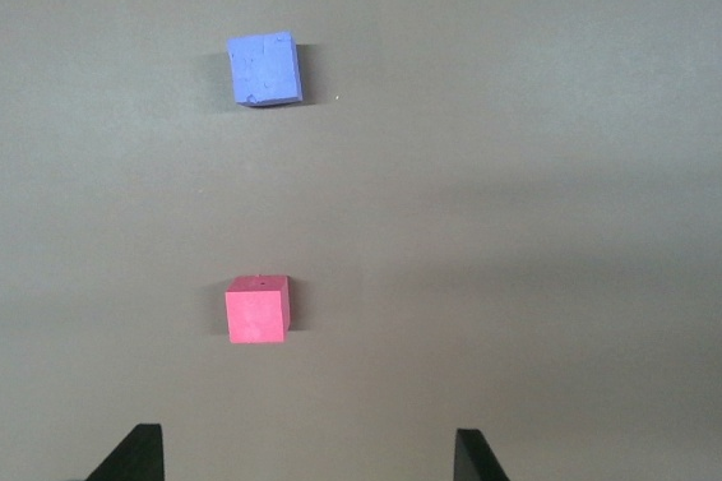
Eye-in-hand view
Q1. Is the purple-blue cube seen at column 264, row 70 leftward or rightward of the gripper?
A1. left

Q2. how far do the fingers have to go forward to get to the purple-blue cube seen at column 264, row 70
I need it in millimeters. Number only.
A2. 326

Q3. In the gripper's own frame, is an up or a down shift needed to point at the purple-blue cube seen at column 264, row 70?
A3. up

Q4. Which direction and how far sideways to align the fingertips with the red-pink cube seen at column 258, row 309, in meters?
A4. 0.079 to the left

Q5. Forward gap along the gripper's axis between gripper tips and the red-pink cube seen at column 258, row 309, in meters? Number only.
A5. 0.369

